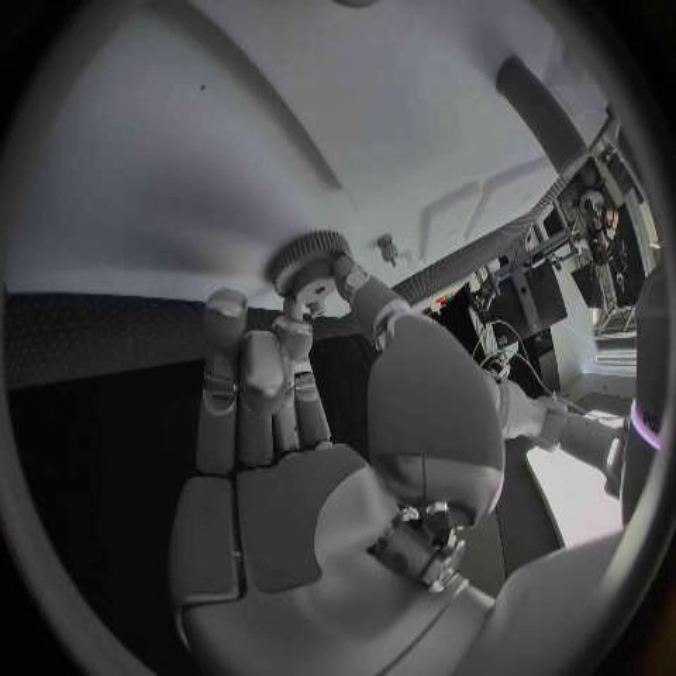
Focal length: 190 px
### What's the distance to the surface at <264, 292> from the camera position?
15.0 cm

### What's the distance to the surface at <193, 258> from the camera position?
8.2 cm

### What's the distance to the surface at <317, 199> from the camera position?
8.8 cm

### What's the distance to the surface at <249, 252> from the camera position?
10.2 cm

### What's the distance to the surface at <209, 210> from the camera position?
6.4 cm

